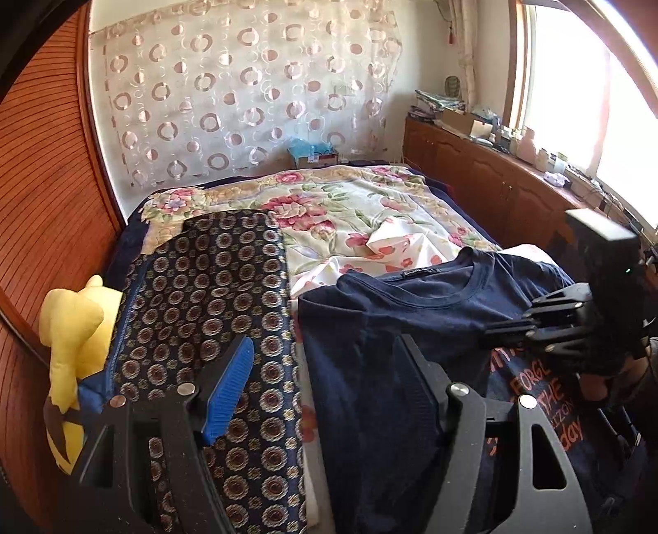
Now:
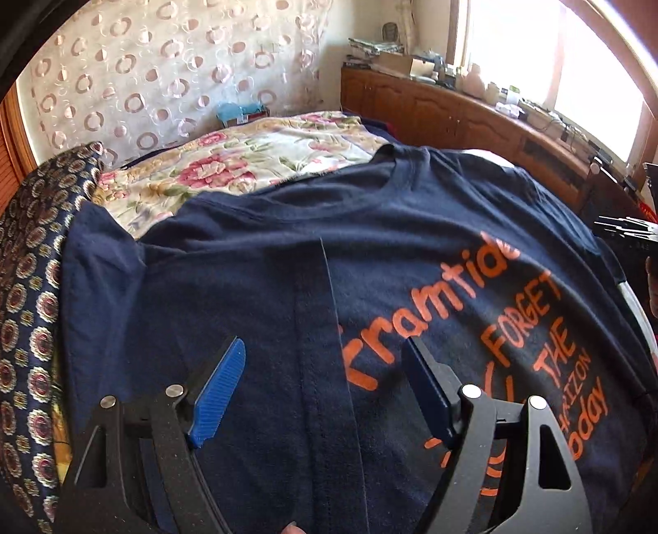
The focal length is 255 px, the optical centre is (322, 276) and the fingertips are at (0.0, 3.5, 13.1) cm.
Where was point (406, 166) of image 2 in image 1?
[479, 269]
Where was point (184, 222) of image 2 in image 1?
[349, 295]
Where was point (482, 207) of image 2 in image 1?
[522, 300]
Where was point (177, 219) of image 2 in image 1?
[344, 292]
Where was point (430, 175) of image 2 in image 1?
[493, 276]
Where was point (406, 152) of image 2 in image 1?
[479, 255]
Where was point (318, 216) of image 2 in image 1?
[432, 305]
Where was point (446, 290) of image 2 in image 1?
[495, 356]
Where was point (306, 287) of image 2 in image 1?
[422, 351]
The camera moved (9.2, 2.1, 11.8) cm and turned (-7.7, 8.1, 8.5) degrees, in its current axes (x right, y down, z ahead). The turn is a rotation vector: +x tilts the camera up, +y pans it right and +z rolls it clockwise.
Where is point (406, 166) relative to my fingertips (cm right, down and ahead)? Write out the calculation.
Match in image 1: (479, 269)
Lens distortion: too large to triangulate
Depth ≈ 22.5 cm
Right of the camera ≈ 8.3 cm
Down from the camera ≈ -10.9 cm
Offset = (right, down, depth) - fingertips = (8.3, -10.9, 22.5) - (0.0, 3.5, 13.1) = (8.3, -14.4, 9.4) cm
Between the fingers? no
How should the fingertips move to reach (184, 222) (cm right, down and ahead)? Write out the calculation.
Match in image 1: (349, 295)
Lens distortion: too large to triangulate
Depth ≈ 16.8 cm
Right of the camera ≈ -10.3 cm
Down from the camera ≈ -4.1 cm
Offset = (right, down, depth) - fingertips = (-10.3, -4.1, 16.8) - (0.0, 3.5, 13.1) = (-10.3, -7.6, 3.7) cm
Between the fingers? no
